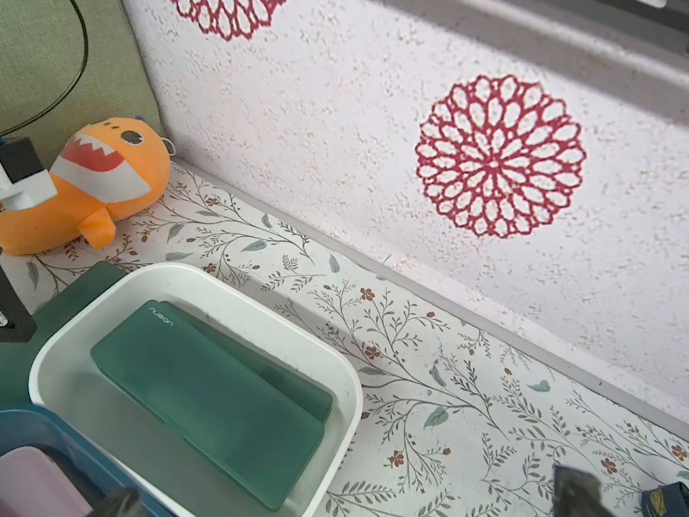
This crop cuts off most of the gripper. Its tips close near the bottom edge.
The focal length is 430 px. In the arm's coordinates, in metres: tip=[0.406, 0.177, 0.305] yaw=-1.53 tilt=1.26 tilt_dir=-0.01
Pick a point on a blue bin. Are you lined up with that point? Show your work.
Blue bin: pixel (9, 428)
Where the gripper would land if lowered vertically: below the image
Offset right in the image ≈ -0.218 m
Offset up in the image ≈ 0.114 m
Image right, in the arm's axes = (cos(yaw), sin(yaw)) = (cos(-1.53), sin(-1.53)) = (0.041, -0.999)
Image up, in the arm's axes = (-sin(yaw), cos(yaw)) = (0.999, 0.041)
Move = offset right × image right + offset up × image up = -0.218 × (0.041, -0.999) + 0.114 × (0.999, 0.041) = (0.105, 0.222) m
Target = tip + move = (0.406, 0.177) + (0.105, 0.222) = (0.511, 0.399) m
Distance to move = √(0.105² + 0.222²) = 0.246 m
Lined up (within 0.02 m)? 0.246 ≥ 0.02, so no
